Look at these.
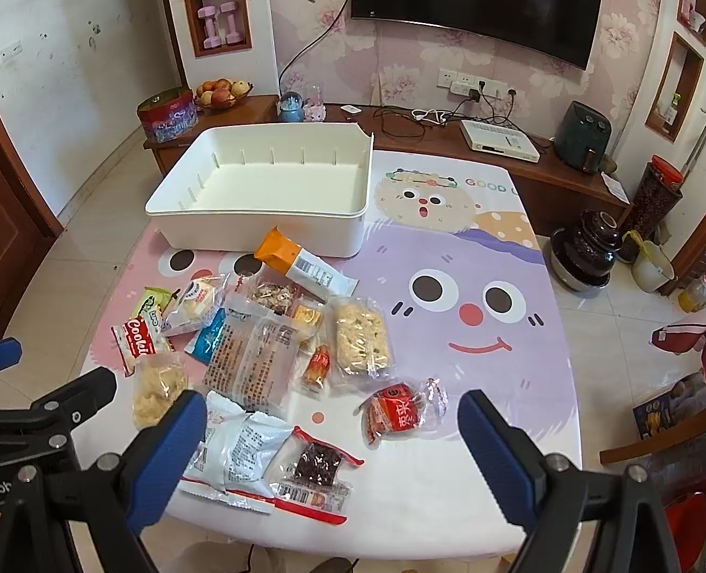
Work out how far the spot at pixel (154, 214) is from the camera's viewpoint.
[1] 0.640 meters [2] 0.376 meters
[2]
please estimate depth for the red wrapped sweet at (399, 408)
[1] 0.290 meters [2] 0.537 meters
[1]
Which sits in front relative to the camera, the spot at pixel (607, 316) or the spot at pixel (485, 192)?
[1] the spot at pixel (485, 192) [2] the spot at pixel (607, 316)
[1]
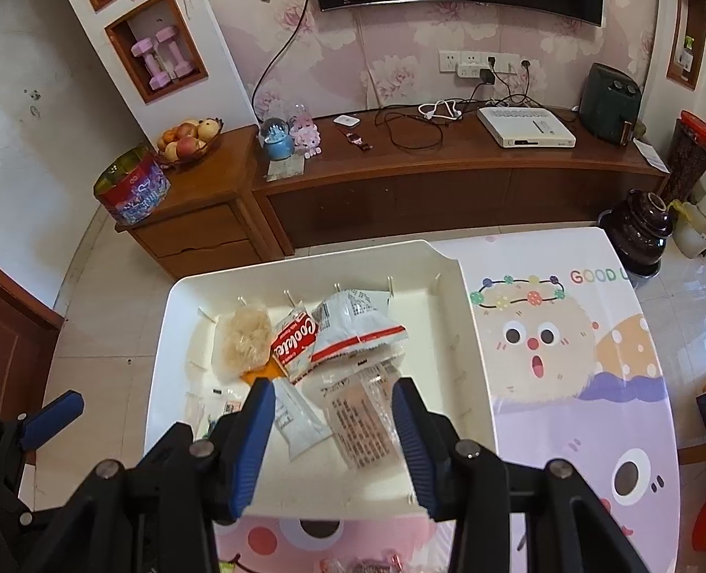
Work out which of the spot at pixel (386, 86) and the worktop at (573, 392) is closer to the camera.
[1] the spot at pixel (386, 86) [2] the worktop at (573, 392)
[2]
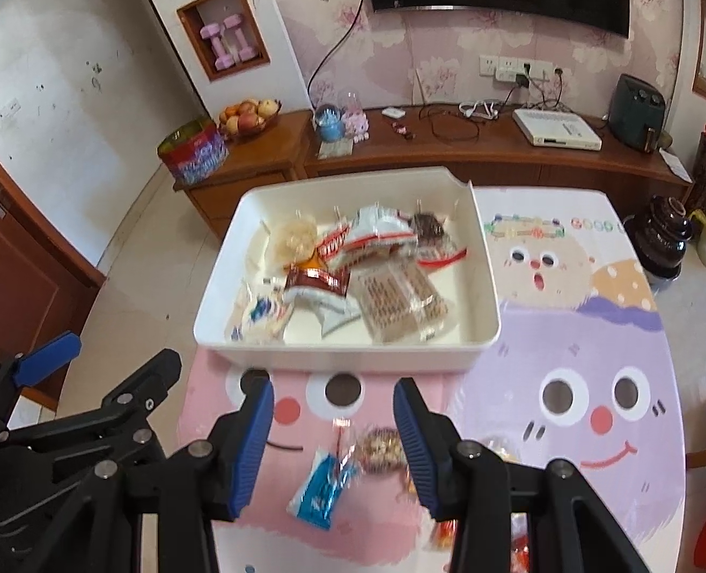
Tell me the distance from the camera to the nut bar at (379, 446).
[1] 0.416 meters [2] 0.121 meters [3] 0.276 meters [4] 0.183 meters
[3]
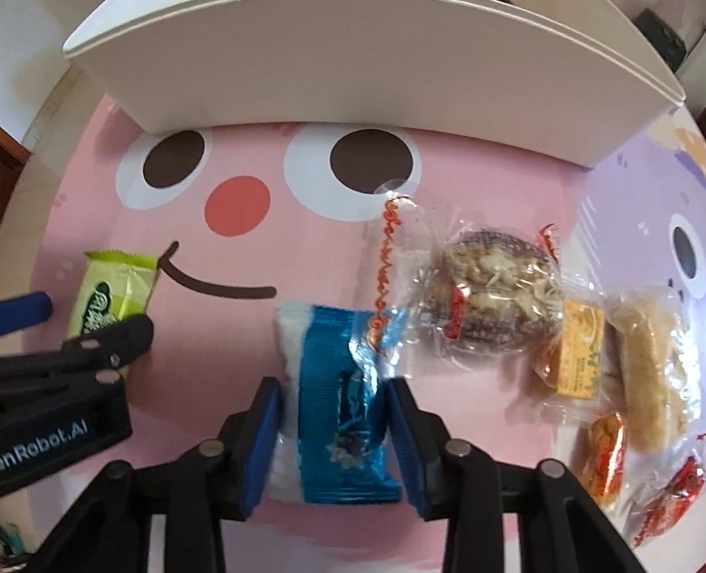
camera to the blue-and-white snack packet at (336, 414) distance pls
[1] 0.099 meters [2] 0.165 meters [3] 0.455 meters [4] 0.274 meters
[1]
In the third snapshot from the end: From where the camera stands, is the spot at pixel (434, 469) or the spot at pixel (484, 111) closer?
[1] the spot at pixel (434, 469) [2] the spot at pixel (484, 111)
[1]
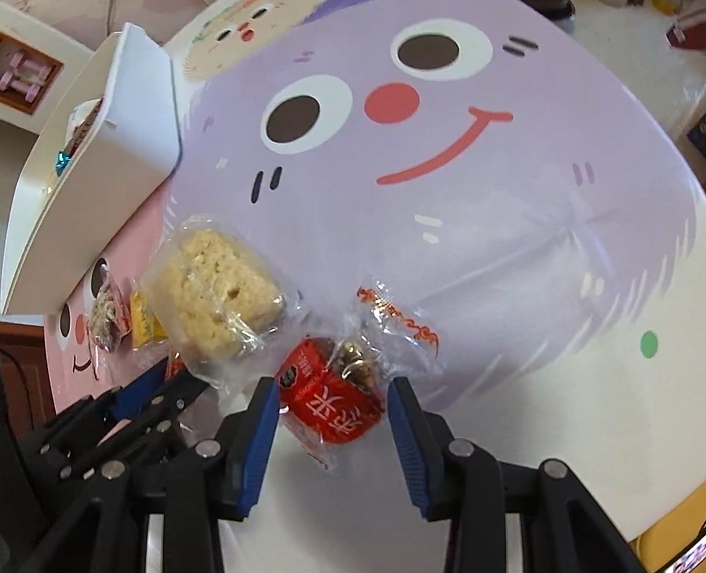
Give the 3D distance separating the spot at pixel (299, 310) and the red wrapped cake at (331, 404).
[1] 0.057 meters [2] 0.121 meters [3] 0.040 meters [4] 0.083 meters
[1]
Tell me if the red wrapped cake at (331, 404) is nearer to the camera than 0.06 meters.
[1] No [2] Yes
[1]
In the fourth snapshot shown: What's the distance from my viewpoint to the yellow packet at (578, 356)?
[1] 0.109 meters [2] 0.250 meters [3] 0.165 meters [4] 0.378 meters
[1]
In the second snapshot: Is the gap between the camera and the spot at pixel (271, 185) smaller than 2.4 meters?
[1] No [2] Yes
[2]
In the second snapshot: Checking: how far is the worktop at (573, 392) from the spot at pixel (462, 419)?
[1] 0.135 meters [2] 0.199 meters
[1]
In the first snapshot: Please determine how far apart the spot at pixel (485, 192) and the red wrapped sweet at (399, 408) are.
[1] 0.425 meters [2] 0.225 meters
[1]
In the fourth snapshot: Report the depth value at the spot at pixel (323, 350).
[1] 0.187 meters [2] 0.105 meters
[2]
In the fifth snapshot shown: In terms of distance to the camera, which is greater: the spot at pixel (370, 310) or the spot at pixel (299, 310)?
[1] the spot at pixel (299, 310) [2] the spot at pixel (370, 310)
[1]
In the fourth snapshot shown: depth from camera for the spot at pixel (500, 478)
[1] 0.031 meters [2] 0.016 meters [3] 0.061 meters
[3]
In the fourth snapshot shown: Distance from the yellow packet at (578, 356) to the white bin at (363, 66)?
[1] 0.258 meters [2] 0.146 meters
[2]
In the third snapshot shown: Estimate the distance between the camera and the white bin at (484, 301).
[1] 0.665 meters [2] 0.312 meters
[2]
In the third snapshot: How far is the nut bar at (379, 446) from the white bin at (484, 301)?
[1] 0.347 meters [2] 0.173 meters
[2]
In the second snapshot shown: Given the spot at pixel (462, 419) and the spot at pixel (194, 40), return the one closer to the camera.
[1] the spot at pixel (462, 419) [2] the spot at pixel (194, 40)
[1]
